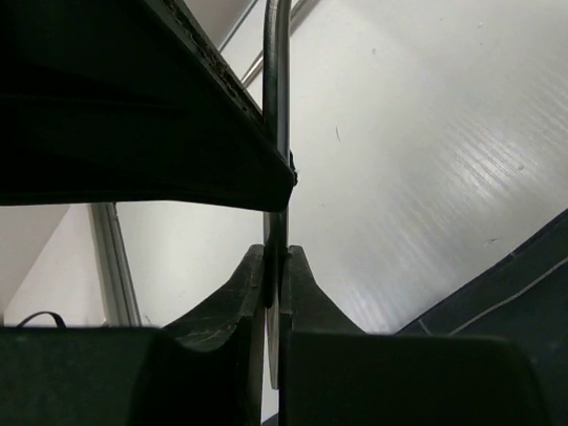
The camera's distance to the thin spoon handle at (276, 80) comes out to 11 centimetres.
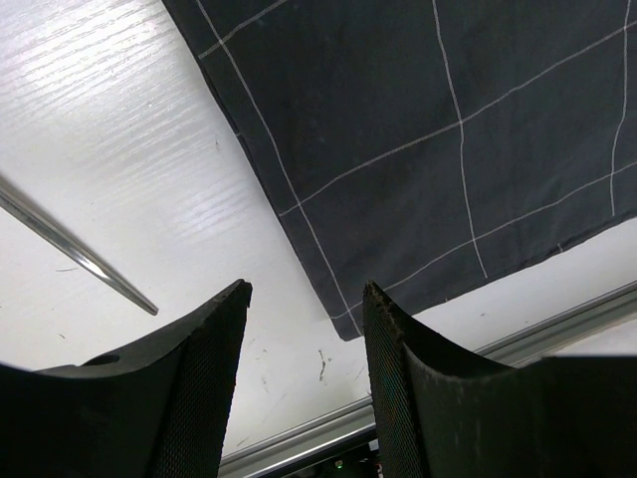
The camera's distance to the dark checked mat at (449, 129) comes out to 21 centimetres.
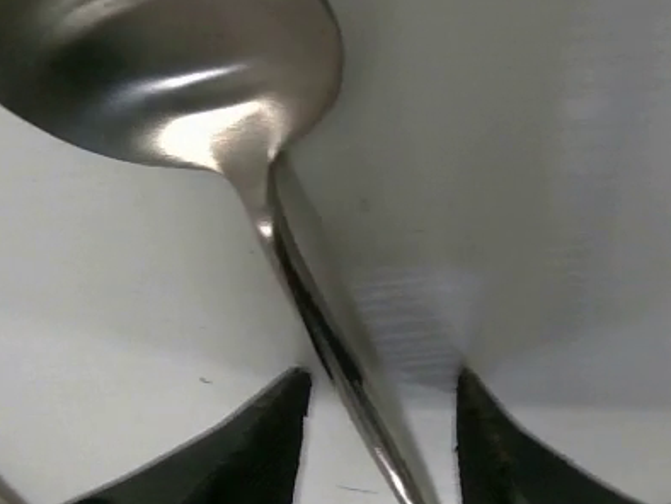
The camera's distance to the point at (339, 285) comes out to 13 centimetres.
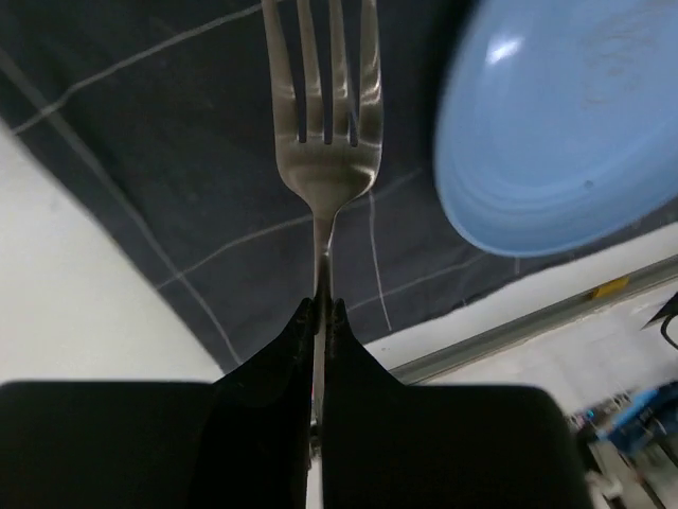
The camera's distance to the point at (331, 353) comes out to 10 centimetres.
